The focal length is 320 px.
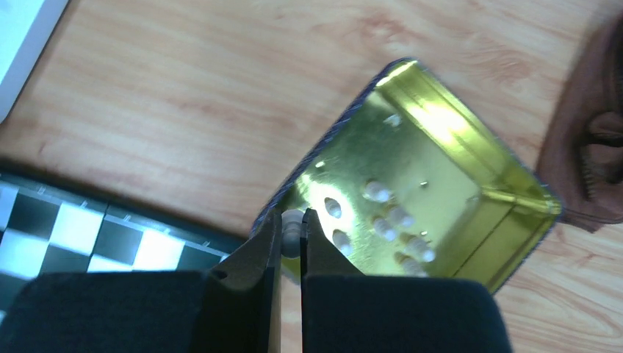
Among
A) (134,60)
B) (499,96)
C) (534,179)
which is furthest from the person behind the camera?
(499,96)

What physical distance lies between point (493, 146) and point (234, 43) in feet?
0.706

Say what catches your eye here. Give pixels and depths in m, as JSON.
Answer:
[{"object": "gold tin", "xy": [441, 132], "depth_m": 0.269}]

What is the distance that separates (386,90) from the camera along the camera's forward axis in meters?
0.262

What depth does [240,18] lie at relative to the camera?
25.1 cm

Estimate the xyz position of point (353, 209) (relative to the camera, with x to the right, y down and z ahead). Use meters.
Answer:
(0.038, 0.030, 0.271)

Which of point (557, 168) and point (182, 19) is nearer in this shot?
point (182, 19)

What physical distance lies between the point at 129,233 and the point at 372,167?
0.201 meters

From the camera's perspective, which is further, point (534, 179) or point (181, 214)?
point (181, 214)

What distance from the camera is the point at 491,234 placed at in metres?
0.278

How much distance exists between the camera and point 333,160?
0.870ft

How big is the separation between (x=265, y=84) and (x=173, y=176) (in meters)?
0.107

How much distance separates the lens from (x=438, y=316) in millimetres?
31

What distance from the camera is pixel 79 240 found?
24.0cm

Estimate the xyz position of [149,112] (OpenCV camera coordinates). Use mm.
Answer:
(-128, -50, 252)

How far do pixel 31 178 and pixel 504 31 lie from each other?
1.308ft

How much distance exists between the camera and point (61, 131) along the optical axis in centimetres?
24.8

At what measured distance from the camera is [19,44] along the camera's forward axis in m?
0.219
